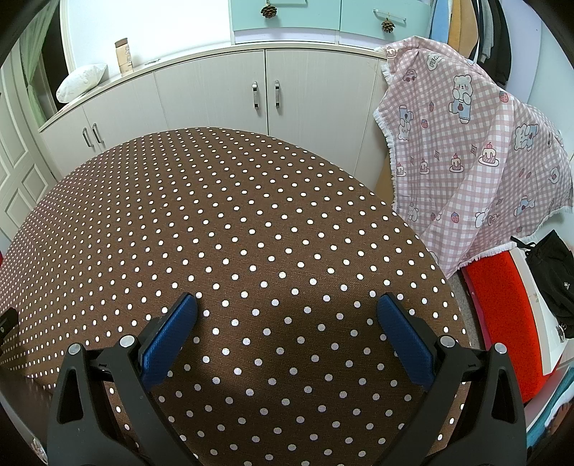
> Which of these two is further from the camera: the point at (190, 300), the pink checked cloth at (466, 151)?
The pink checked cloth at (466, 151)
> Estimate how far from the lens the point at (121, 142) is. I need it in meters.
Roughly 0.665 meters
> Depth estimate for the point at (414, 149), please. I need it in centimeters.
Roughly 61.0 centimeters
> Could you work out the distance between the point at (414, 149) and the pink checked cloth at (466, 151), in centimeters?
Roughly 24.5 centimeters
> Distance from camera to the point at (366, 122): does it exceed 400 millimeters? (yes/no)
Yes
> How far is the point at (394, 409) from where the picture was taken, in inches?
Roughly 2.9 inches
